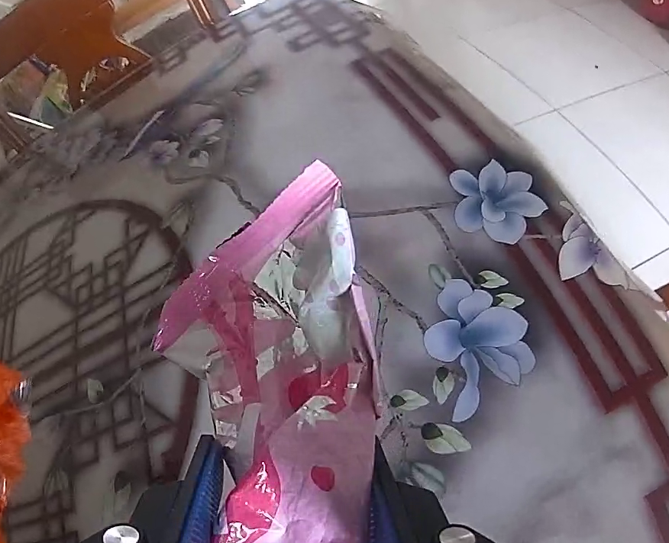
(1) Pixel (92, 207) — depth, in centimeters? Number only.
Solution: 41.7
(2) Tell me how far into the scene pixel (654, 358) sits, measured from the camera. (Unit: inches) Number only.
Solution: 7.6
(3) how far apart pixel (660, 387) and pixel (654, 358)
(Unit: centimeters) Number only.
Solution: 1.6
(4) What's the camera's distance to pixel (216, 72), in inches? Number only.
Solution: 19.2
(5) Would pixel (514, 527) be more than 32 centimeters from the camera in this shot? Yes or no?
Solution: No
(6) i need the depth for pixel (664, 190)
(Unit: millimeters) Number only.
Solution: 1084
